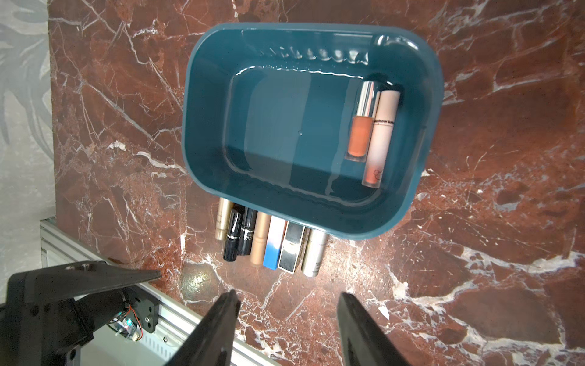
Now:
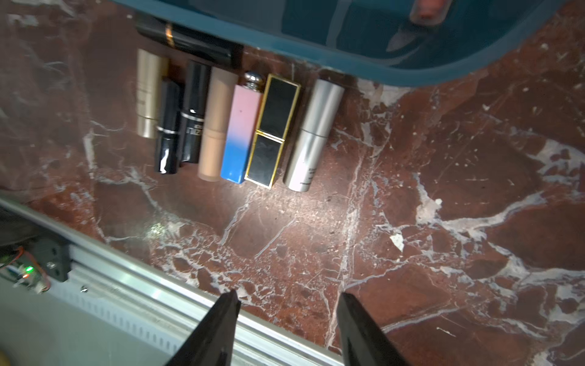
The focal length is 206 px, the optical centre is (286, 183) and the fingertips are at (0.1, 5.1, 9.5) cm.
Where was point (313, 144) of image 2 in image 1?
[318, 249]
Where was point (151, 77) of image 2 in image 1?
[225, 208]
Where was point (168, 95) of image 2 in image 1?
[234, 217]
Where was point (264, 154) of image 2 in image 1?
[289, 254]
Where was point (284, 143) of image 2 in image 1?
[300, 247]
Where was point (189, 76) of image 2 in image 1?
[246, 209]
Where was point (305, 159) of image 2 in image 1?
[313, 257]
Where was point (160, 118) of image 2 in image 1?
[228, 229]
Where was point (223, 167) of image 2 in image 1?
[264, 259]
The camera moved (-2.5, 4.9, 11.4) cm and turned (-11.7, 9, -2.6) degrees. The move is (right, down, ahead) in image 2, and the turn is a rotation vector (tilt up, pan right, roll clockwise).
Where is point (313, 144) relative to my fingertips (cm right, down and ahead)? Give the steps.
Same point in image 1: (318, 249)
Lens distortion: small, but non-square pixels can throw off triangulation
Depth by eye ~ 14.7 cm
Right of the camera ~ 2.0 cm
Down from the camera ~ -2.6 cm
From the fingertips = (right, down, depth) - fingertips = (2.0, -2.6, 14.7) - (0.1, 5.1, 9.5) = (1.9, -7.7, 5.2) cm
Between the fingers? no
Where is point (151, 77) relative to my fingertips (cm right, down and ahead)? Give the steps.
Same point in image 1: (225, 208)
Lens distortion: small, but non-square pixels can throw off triangulation
Depth by eye ~ 16.2 cm
Right of the camera ~ -10.6 cm
Down from the camera ~ -7.8 cm
From the fingertips = (right, down, depth) - fingertips = (-10.6, -7.8, 16.2) - (0.1, 5.1, 9.5) = (-10.7, -12.9, 6.7) cm
Between the fingers? no
